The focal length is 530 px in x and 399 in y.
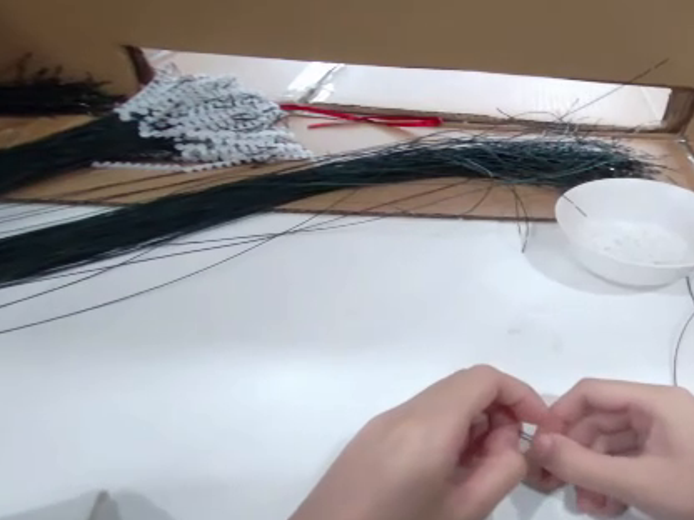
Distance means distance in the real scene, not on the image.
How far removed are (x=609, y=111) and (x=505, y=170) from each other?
0.236 metres

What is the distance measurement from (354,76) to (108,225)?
34.6 cm

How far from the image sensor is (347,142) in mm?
486

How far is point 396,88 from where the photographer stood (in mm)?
579

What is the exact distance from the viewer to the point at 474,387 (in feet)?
0.637

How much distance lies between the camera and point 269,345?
1.057 ft

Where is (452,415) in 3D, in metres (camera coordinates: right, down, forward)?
(0.035, 0.072, 0.183)

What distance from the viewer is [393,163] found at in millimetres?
434

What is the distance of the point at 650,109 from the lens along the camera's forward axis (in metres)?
0.513

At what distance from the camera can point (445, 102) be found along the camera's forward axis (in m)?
0.535

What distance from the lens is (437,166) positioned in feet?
1.395

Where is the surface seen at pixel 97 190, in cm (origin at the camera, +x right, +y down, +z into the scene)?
(-15.6, -6.4, 46.2)

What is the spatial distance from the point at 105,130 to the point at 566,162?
0.338 m

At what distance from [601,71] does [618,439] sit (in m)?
0.416

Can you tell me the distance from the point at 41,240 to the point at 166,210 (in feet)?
0.216

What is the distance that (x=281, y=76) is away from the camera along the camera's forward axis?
2.046 feet

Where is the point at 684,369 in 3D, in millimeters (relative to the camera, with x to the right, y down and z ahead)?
(174, 81, 242)
